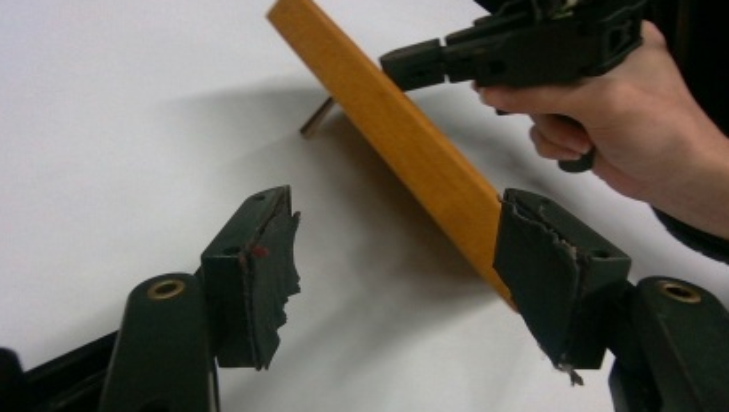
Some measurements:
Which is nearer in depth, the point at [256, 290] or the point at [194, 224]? point at [256, 290]
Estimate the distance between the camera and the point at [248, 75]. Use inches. 10.2
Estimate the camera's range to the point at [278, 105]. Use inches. 9.9
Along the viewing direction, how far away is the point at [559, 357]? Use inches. 3.1
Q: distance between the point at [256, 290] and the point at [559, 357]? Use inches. 2.5
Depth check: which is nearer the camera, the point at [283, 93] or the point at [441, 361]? point at [441, 361]
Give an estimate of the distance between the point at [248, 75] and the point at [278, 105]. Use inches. 1.3
